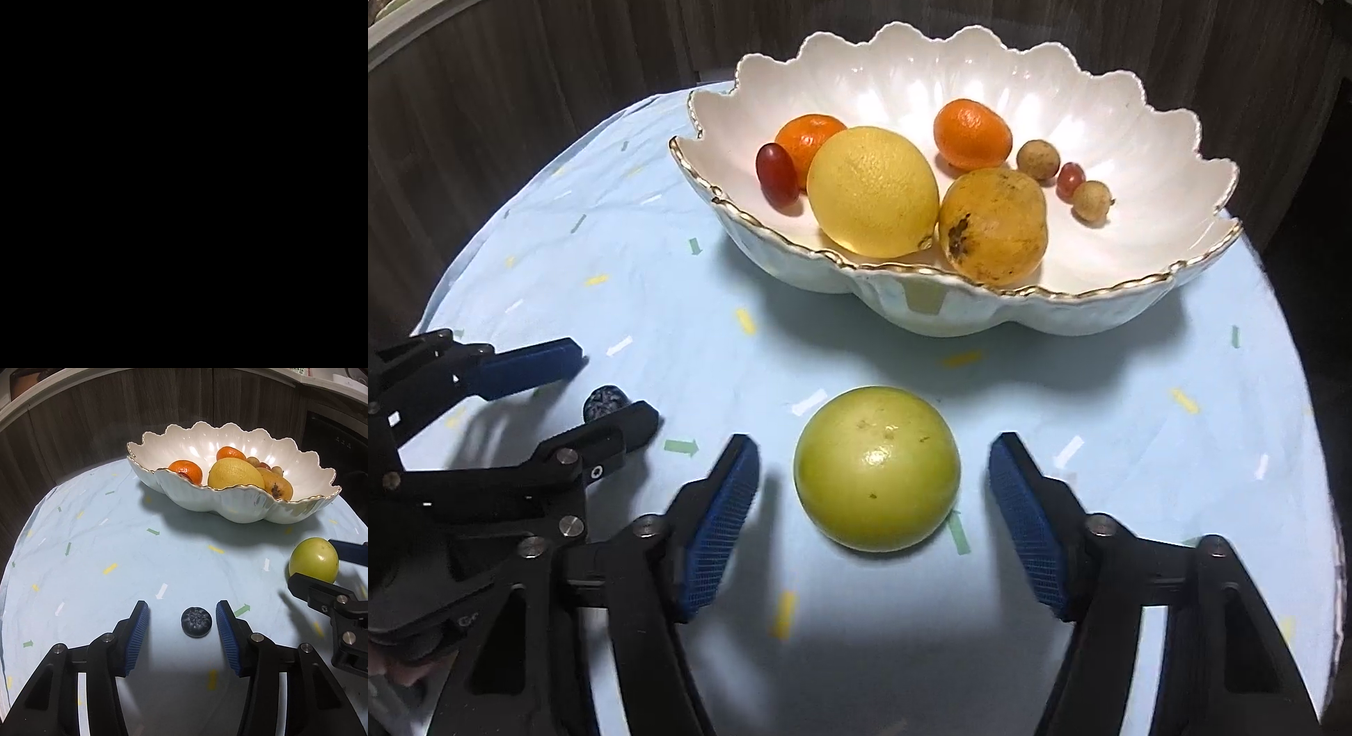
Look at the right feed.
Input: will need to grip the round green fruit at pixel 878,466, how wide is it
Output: about 1.8 in
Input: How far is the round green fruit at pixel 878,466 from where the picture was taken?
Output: about 3.9 in
